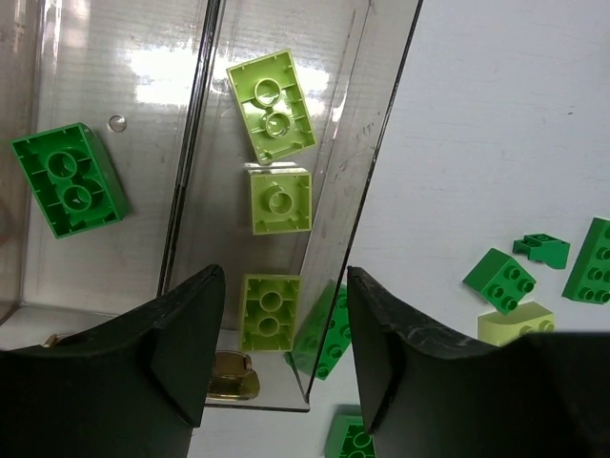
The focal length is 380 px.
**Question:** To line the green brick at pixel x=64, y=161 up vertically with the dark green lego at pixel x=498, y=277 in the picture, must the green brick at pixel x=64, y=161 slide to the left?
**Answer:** no

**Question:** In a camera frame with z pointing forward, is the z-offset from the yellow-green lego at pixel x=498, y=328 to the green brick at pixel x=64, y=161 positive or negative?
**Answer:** negative

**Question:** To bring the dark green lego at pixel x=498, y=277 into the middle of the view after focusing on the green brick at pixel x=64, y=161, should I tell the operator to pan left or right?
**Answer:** right

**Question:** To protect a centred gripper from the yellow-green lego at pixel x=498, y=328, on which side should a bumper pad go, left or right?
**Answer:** right

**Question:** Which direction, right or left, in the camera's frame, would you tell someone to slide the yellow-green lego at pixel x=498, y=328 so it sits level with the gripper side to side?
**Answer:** left

